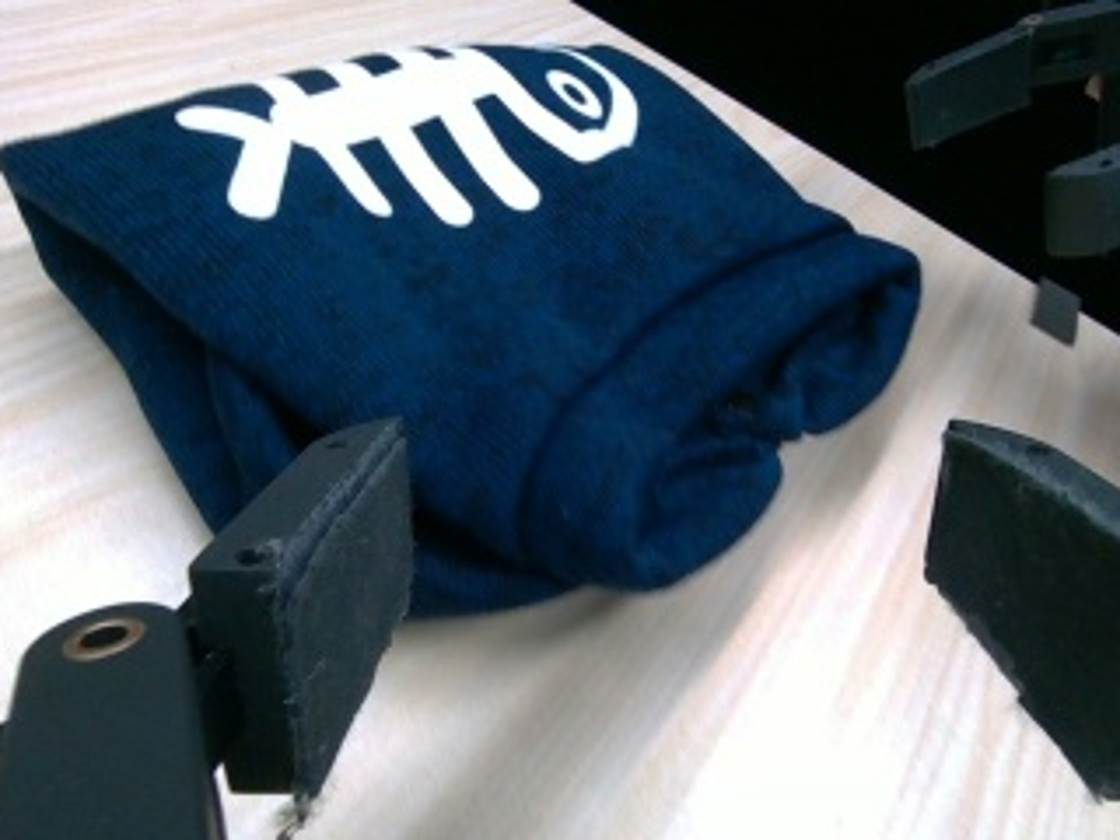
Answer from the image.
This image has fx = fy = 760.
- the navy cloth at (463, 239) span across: 21.1 centimeters
